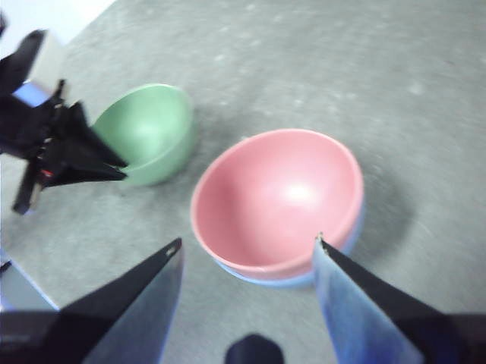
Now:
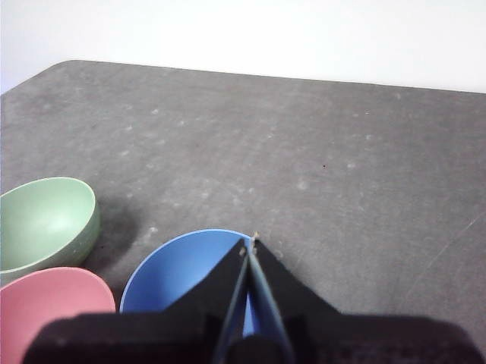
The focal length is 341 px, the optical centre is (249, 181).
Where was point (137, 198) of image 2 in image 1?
[230, 106]
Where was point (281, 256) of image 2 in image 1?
[378, 172]
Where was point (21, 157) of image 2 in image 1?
[130, 66]
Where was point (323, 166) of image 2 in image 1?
[448, 63]
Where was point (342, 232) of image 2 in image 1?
[461, 147]
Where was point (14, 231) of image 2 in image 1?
[127, 137]
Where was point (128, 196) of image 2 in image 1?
[222, 103]
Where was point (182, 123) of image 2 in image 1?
[279, 18]
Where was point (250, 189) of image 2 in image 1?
[351, 95]
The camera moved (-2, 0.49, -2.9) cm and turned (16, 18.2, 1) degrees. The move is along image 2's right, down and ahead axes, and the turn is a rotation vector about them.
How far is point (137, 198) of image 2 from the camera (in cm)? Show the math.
In image 1: (230, 106)
Lens distortion: small
Without the rotation = (230, 106) rotated by (-16, -18.2, -1) degrees = (116, 203)
Parallax in x = 116 − 137 = -21 px
Pixels from centre = 116 − 249 = -133 px
Depth = (focal length × move right − pixels from centre × move ahead) ÷ parallax = (341 × (-2) − (-133) × (-2.9)) ÷ (-21) = (-682 − 385.7) ÷ (-21) = -1067.7 ÷ (-21) = 50.8 cm
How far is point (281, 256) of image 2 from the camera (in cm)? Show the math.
In image 1: (378, 172)
Lens distortion: small
Without the rotation = (378, 172) rotated by (-16, -18.2, -1) degrees = (266, 266)
Parallax in x = 266 − 281 = -15 px
Pixels from centre = 266 − 249 = 17 px
Depth = (focal length × move right − pixels from centre × move ahead) ÷ parallax = (341 × (-2) − 17 × (-2.9)) ÷ (-15) = (-682 − (-49.3)) ÷ (-15) = -632.7 ÷ (-15) = 42.2 cm
